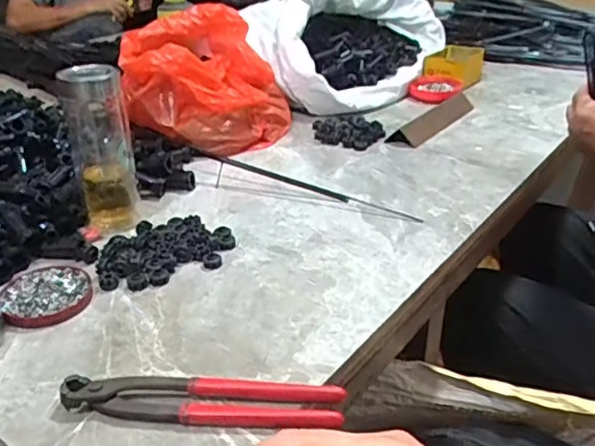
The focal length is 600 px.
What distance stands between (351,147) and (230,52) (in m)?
0.254

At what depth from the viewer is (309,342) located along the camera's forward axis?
0.495 meters

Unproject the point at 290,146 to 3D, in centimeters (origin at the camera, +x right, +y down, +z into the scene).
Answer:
(-1.1, -11.2, 87.2)

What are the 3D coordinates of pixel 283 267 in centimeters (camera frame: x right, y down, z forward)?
(-1.4, 4.4, 59.3)

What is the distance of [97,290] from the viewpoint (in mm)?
559

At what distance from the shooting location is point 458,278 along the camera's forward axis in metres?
0.639

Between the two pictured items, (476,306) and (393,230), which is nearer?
(393,230)

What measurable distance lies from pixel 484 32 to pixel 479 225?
0.675 metres

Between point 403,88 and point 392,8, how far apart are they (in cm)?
18.4

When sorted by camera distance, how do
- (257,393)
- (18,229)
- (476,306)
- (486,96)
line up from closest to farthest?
(257,393)
(18,229)
(476,306)
(486,96)

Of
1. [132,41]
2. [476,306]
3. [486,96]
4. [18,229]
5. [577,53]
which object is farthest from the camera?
[577,53]

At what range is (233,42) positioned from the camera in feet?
2.976

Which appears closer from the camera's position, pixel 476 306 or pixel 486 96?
pixel 476 306

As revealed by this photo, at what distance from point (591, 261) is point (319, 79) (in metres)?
0.508

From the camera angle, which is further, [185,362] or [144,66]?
[144,66]

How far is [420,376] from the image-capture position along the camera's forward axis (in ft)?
2.156

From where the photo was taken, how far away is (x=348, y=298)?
0.548 metres

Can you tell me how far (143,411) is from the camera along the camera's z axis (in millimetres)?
425

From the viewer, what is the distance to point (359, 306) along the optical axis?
0.536 meters

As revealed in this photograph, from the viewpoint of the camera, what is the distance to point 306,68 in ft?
3.078

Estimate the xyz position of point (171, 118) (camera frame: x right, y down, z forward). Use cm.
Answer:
(-17.3, -14.4, 81.7)

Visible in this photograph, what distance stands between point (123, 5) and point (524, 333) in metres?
1.411

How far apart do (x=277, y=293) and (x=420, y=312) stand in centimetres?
14.2
